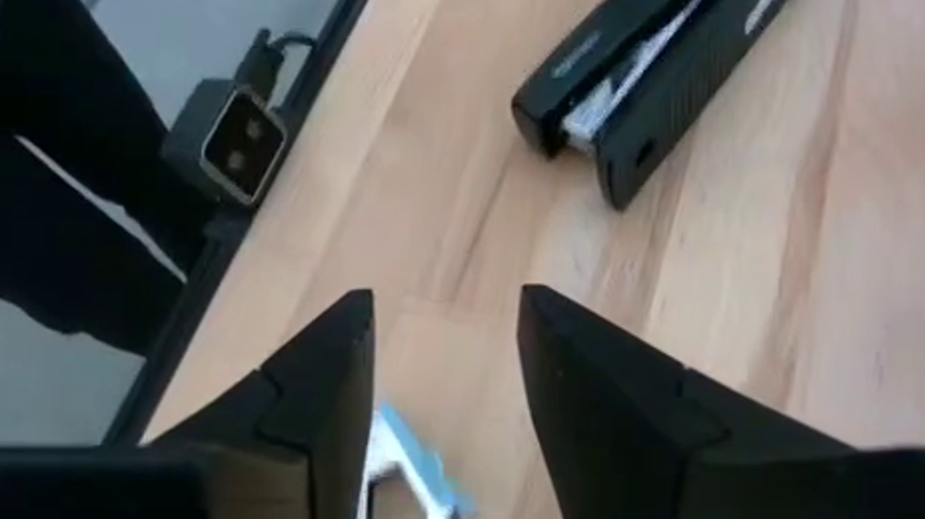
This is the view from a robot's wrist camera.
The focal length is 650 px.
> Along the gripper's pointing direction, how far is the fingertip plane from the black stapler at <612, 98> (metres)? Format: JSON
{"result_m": 0.155}
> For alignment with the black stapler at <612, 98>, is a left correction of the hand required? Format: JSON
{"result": false}
